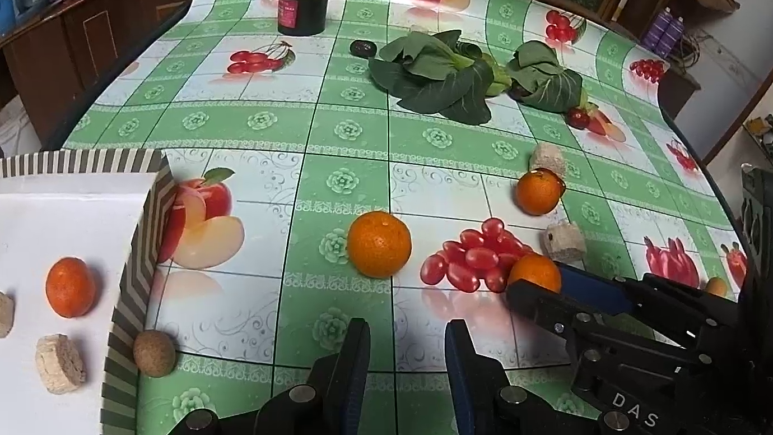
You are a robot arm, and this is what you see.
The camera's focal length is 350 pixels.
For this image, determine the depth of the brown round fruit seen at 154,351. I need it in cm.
12.2 cm
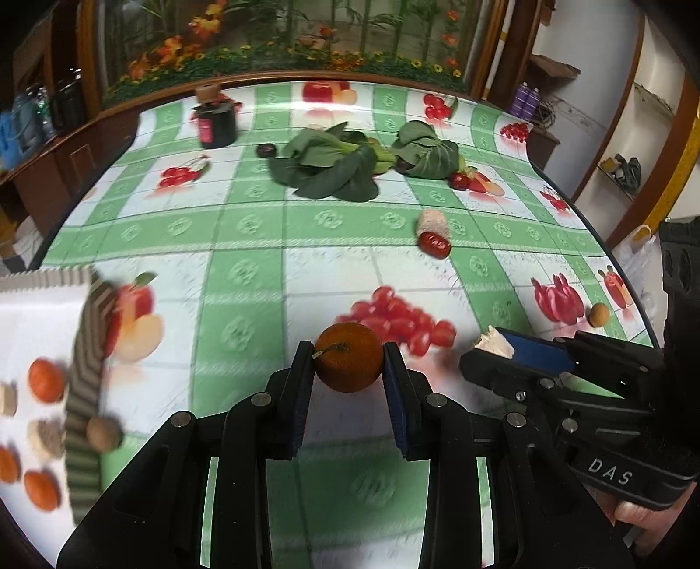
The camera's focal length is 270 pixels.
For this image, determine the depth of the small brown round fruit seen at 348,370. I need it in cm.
10.7 cm
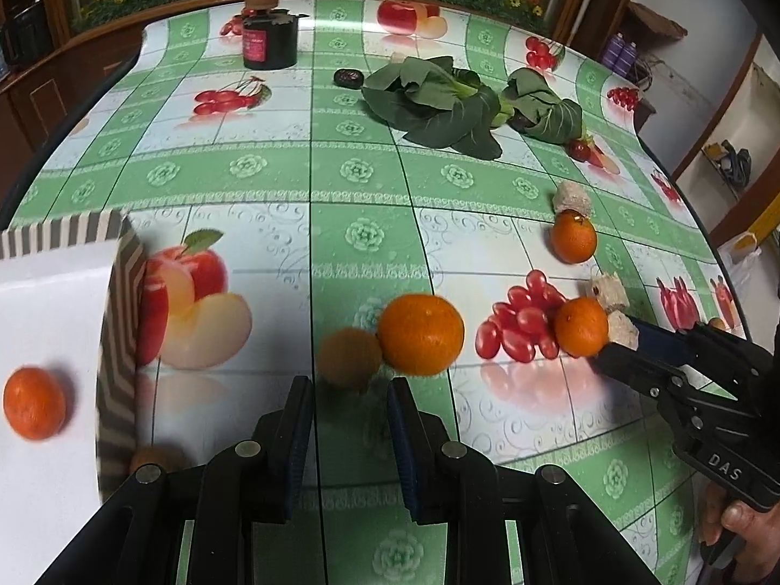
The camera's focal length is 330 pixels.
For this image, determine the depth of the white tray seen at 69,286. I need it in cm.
12.9 cm
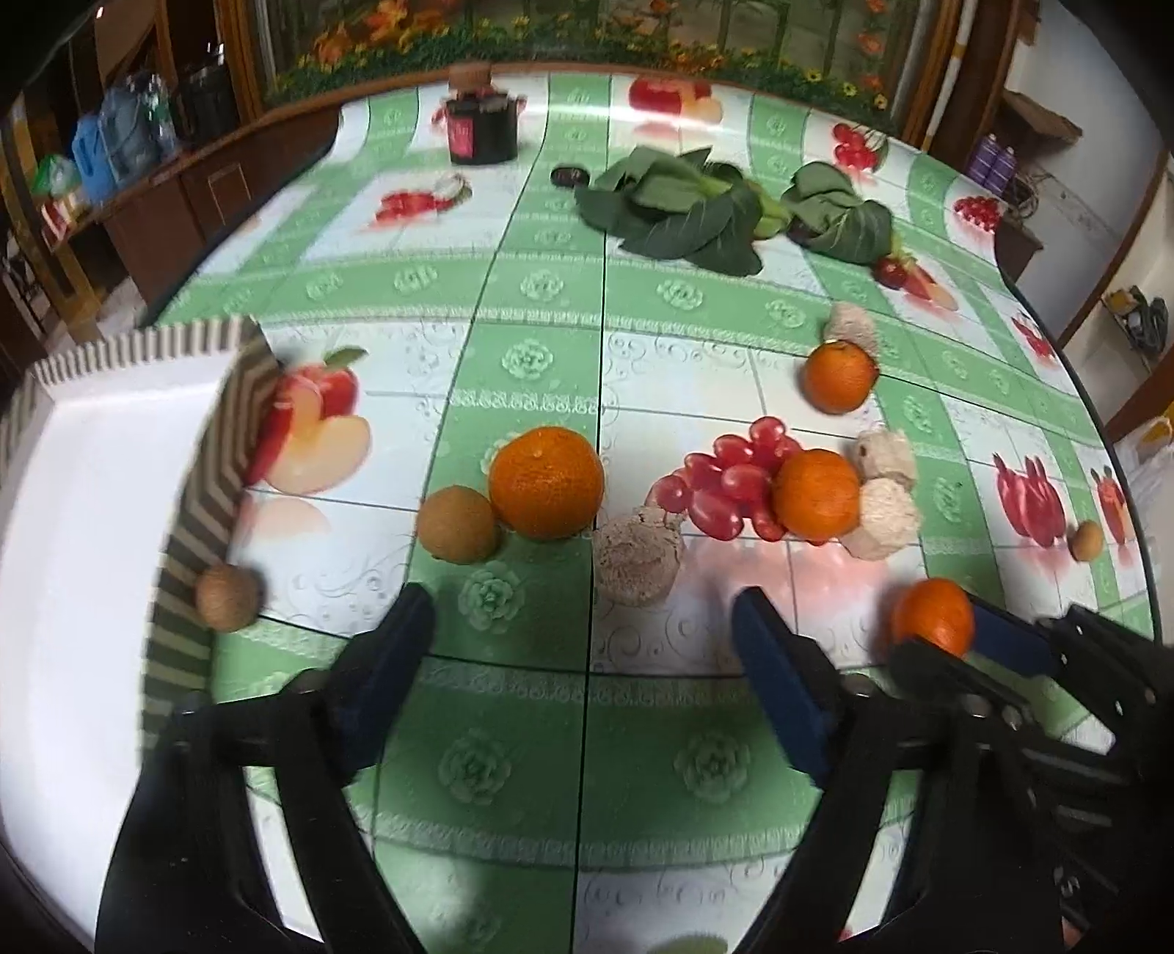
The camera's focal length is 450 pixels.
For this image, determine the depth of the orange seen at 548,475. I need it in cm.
12.5 cm
